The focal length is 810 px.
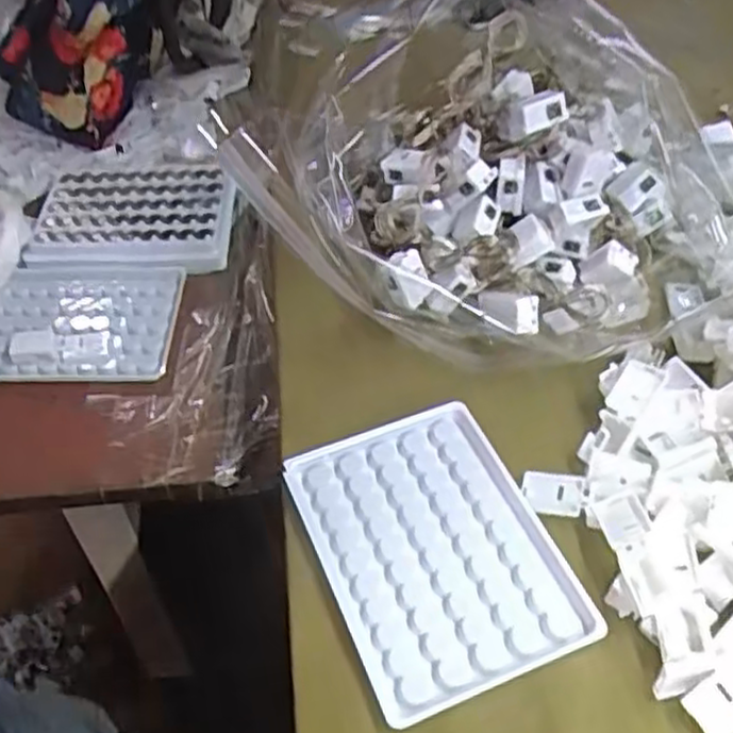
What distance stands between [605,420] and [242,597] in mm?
495

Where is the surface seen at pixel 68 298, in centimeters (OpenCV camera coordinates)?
(-18.3, -4.2, 50.2)

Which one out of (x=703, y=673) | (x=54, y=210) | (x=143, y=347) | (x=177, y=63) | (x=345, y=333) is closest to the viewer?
(x=703, y=673)

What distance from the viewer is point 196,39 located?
638 millimetres

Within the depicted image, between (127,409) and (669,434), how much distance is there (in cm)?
28.6

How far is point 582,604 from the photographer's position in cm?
32.4

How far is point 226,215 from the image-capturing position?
525mm

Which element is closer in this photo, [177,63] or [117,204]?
[117,204]

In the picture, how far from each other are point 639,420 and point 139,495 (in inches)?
10.11

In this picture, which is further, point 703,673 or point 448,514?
point 448,514

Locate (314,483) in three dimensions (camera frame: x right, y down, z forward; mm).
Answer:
(-24, 53, 370)

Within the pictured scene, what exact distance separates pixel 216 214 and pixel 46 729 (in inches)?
13.70

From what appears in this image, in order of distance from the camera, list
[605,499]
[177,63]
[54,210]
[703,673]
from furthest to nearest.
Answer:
[177,63], [54,210], [605,499], [703,673]

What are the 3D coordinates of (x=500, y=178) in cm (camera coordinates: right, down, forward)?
(6.8, -9.5, 40.9)

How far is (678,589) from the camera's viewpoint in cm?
31.9

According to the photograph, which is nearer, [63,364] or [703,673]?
[703,673]

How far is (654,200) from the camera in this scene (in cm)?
43.7

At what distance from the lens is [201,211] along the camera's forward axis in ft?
1.726

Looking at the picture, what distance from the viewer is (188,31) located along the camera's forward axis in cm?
63.1

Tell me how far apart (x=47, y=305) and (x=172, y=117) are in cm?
20.6

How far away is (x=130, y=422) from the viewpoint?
0.446 m

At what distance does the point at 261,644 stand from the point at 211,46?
53.4 centimetres

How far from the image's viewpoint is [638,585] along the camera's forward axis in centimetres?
31.7
